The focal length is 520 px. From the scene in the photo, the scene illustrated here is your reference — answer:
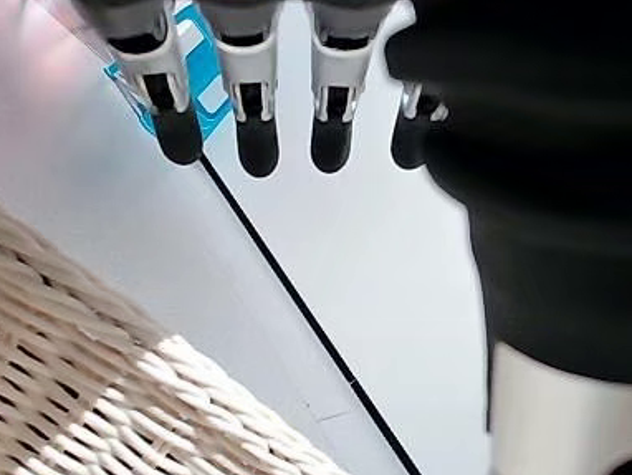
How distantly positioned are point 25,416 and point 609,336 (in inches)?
4.86

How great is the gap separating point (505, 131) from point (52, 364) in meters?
0.108

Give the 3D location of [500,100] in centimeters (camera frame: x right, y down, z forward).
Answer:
(1.8, -1.3, 5.5)

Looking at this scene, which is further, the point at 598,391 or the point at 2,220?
the point at 2,220

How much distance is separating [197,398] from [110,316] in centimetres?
2.9

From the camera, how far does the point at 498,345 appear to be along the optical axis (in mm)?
68

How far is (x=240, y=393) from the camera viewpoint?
128 millimetres

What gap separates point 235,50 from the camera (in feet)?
0.477

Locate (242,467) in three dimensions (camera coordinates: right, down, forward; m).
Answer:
(-0.019, 0.061, 0.129)

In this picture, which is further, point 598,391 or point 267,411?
point 267,411

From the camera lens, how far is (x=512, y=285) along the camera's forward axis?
0.201 ft

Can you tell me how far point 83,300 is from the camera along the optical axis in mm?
110

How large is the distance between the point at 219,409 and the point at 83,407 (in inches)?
1.32

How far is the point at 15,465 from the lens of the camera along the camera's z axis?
0.397 feet

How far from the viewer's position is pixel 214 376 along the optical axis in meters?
0.125

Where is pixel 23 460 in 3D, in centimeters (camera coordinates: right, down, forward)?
(-7.5, 5.7, 12.1)

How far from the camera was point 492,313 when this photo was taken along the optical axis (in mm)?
67

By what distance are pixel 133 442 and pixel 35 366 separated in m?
0.031

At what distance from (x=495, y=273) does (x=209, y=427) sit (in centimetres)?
8.9

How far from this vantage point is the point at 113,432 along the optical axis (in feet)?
0.401

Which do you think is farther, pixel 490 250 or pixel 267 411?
pixel 267 411
